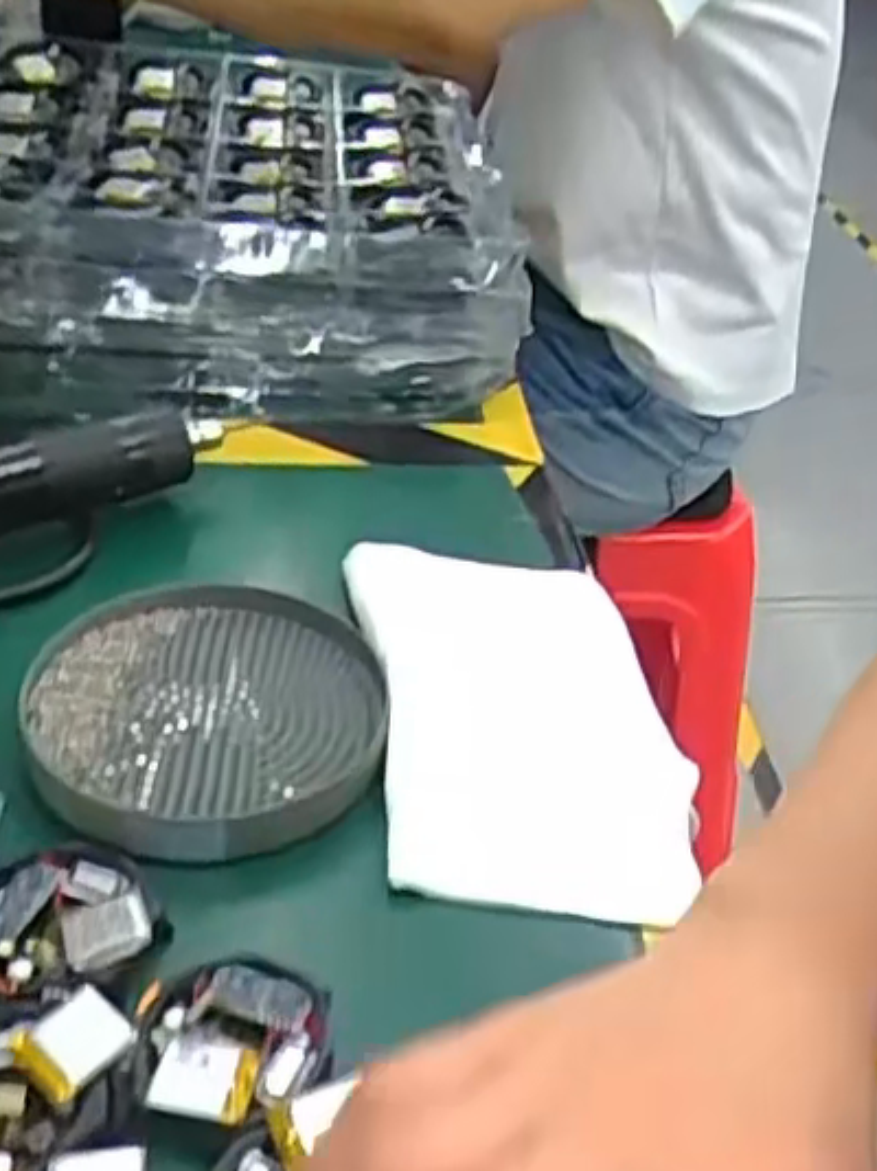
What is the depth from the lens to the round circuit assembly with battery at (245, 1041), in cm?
31.9
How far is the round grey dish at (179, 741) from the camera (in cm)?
41.3
